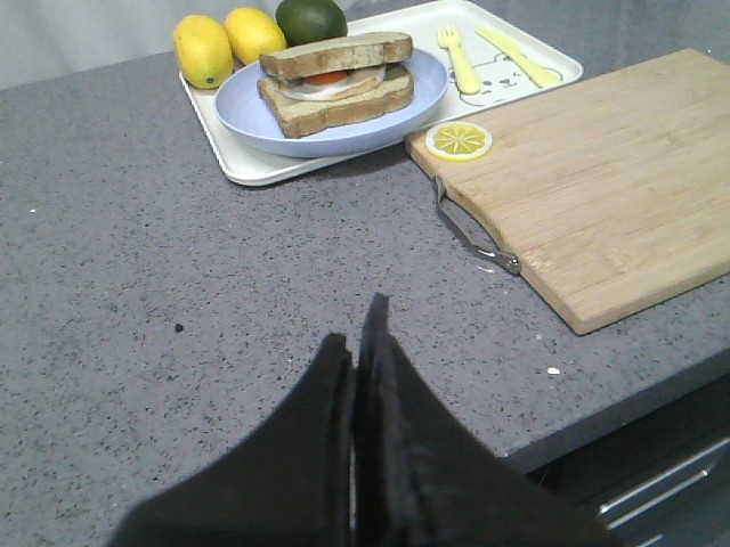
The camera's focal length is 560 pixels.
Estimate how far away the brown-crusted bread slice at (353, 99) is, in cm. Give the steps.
Physical size ≈ 13.6 cm
Edges: (269, 108), (412, 94)
Apparent size = √((412 - 269)² + (108 - 94)²) = 144 px
Depth = focal length · physical size / apparent size = 560 · 13.6 / 144 = 52.9 cm
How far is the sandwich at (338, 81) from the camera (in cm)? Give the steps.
Physical size ≈ 14.5 cm
Edges: (264, 100), (403, 65)
Apparent size = √((403 - 264)² + (100 - 65)²) = 143 px
Depth = focal length · physical size / apparent size = 560 · 14.5 / 143 = 56.8 cm
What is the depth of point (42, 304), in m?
0.40
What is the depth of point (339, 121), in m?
0.51
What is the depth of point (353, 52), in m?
0.51
